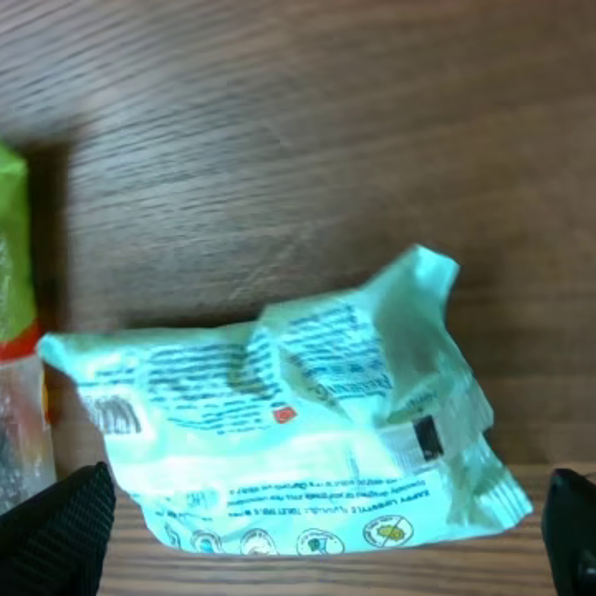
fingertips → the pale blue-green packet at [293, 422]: 41 mm
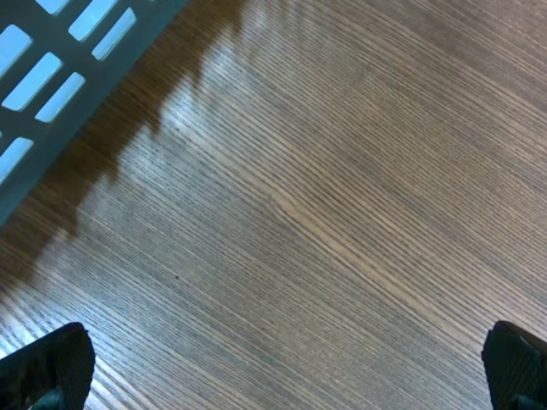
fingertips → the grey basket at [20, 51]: 137 mm
